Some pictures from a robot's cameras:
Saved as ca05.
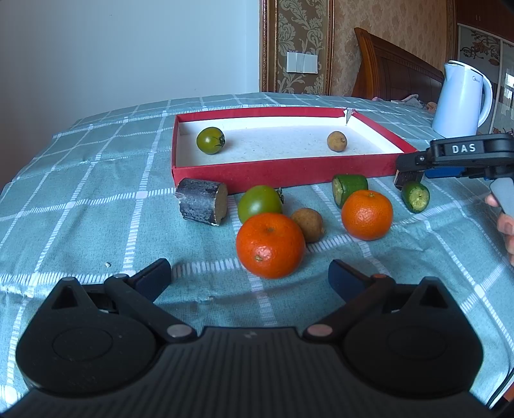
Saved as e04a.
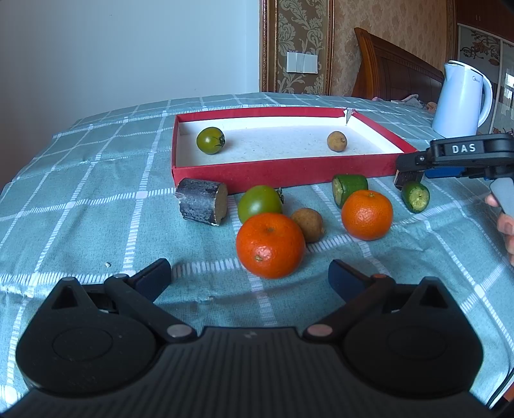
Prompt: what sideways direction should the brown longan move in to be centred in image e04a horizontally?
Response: left

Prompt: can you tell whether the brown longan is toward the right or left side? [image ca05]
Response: right

